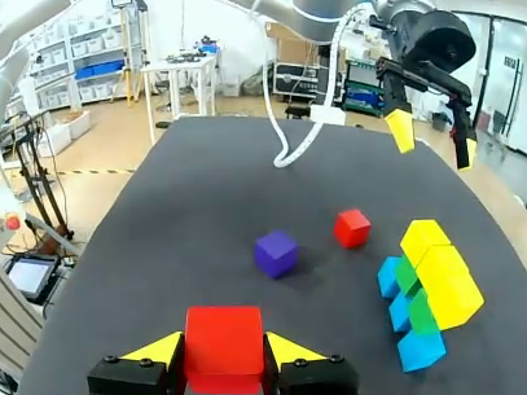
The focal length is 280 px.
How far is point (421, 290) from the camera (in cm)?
18.0
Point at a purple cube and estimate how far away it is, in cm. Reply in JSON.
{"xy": [275, 249], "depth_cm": 25.4}
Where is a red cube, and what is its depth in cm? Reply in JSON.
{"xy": [352, 225], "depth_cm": 28.2}
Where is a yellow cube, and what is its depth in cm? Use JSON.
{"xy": [425, 233], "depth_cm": 18.3}
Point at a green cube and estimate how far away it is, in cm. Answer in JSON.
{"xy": [422, 317], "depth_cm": 17.5}
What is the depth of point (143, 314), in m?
0.233
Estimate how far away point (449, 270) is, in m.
0.154
